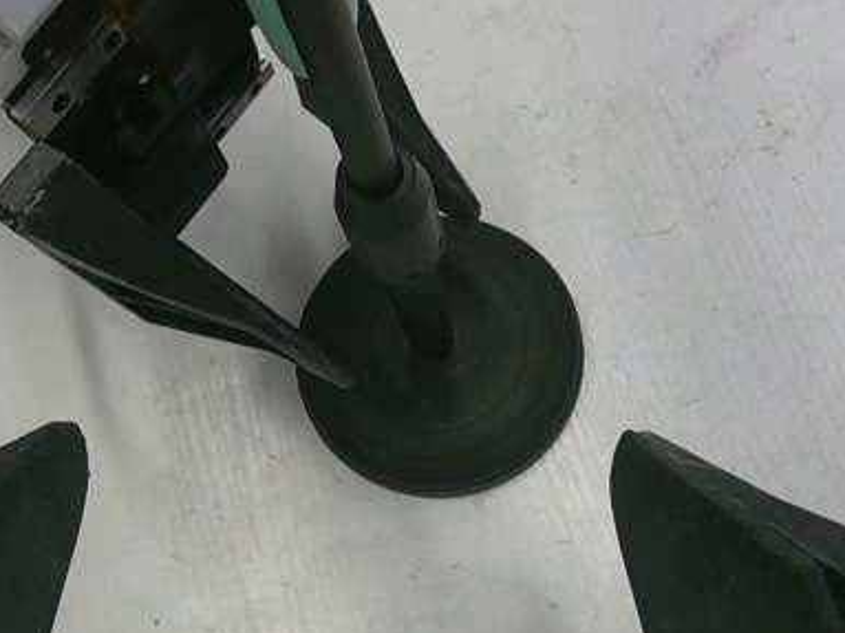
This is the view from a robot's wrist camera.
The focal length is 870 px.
the black round disc at (429, 428) ahead of fingertips along the tool axis - 9.9 cm
lateral correction for the black round disc at (429, 428) - Right
